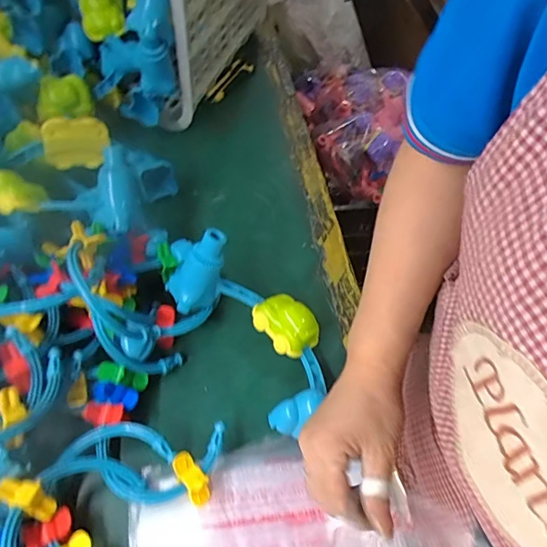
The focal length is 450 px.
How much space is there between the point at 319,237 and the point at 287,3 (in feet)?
3.207

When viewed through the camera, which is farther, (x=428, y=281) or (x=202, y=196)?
(x=202, y=196)

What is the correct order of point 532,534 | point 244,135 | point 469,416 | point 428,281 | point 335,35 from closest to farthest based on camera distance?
point 532,534 → point 469,416 → point 428,281 → point 244,135 → point 335,35

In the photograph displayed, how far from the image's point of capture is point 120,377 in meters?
0.505

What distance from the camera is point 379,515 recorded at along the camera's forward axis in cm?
28.3

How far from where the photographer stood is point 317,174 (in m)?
0.757

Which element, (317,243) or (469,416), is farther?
(317,243)

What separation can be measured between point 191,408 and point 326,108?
1.076m

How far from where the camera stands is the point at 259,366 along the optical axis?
572 mm

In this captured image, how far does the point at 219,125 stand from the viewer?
2.704ft

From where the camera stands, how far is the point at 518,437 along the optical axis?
205 millimetres

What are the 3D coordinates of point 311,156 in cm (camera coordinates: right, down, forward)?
(6.5, -20.2, 79.0)

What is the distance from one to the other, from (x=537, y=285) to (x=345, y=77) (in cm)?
139.2

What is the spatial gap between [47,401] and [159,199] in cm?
34.9

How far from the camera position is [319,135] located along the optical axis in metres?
1.219

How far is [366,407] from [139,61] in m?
0.622

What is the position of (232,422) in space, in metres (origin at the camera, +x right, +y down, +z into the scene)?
(-0.048, 0.174, 0.524)

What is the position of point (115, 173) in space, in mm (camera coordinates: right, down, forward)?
(-190, -120, 548)

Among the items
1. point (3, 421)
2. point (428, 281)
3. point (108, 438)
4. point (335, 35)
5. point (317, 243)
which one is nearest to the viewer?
point (428, 281)

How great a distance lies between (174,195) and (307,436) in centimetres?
49.2

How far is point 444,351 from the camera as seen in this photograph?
313mm

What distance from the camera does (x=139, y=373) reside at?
0.516 meters
